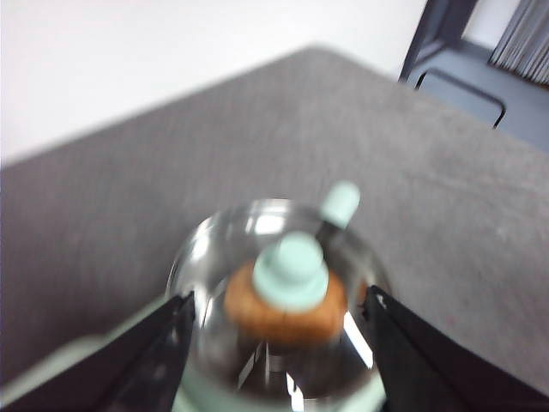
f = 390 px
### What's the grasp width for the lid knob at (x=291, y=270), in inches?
Around 1.9 in across.

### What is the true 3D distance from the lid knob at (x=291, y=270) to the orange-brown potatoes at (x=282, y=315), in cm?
Estimated: 4.0 cm.

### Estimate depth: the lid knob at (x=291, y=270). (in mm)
Its depth is about 230 mm.

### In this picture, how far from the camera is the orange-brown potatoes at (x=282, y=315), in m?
Roughly 0.253 m.

